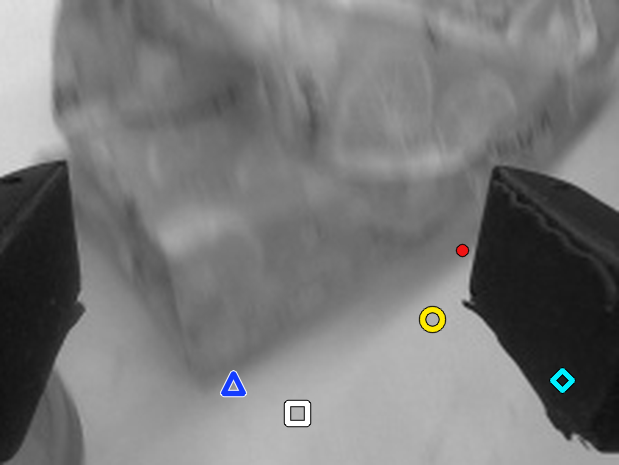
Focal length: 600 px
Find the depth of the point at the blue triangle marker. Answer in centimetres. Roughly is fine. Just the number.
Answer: 23
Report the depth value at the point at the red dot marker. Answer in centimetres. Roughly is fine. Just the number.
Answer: 29
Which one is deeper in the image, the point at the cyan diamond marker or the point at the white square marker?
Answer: point at the white square marker
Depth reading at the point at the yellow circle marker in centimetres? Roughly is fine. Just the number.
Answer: 26
